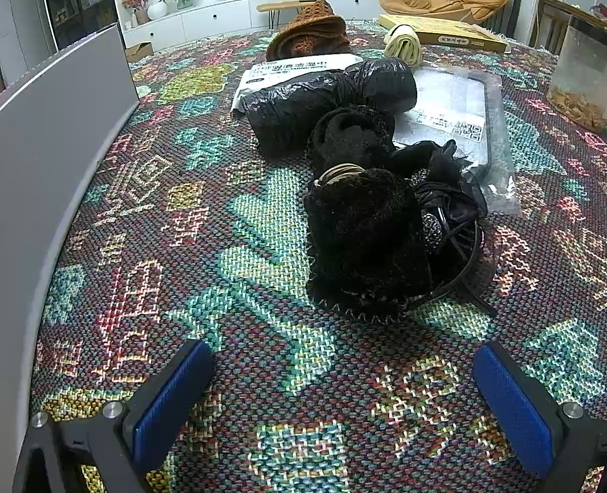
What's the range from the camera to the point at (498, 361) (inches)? 3.2
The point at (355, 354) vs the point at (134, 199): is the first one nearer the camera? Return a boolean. True
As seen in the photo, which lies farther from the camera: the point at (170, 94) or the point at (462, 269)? point at (170, 94)
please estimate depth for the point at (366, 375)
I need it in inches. 4.1
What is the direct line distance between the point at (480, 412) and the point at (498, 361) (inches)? 1.0
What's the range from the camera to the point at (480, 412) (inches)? 3.4
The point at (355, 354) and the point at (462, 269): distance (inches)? 2.0
